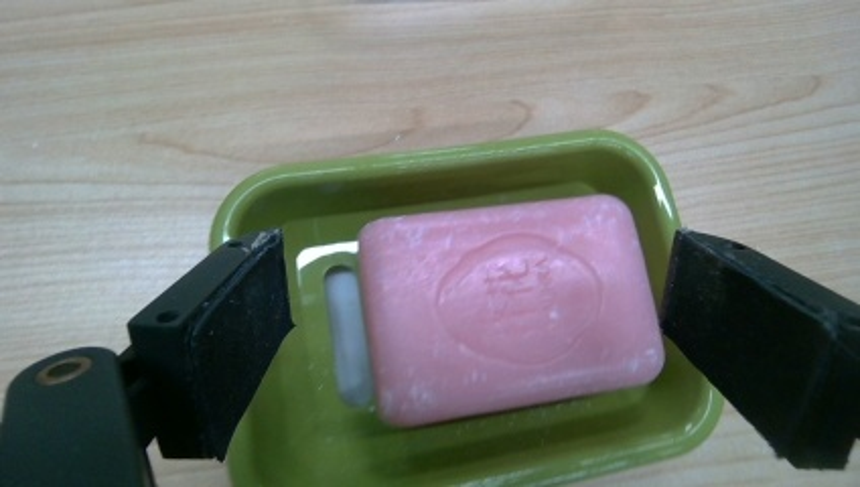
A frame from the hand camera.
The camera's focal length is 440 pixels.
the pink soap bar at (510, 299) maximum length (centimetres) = 7
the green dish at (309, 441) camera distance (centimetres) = 12
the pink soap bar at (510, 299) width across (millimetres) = 49
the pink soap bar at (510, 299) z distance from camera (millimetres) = 109
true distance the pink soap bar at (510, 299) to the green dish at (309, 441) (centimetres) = 7
